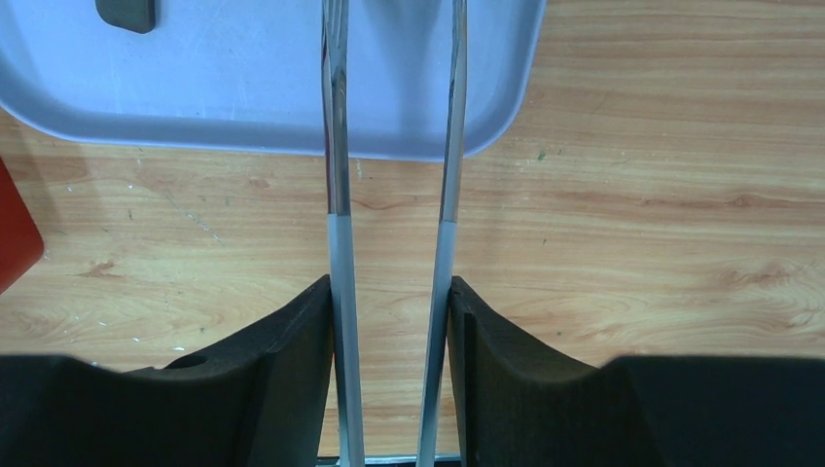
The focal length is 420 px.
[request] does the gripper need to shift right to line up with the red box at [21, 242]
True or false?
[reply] False
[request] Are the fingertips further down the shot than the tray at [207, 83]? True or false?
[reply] True
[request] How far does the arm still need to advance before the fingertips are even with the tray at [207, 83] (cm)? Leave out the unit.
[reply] 8.2
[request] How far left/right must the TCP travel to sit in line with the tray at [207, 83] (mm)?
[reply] left by 81
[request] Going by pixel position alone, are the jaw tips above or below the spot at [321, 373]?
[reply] Above
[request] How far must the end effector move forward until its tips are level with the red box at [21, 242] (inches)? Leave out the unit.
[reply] 1.9
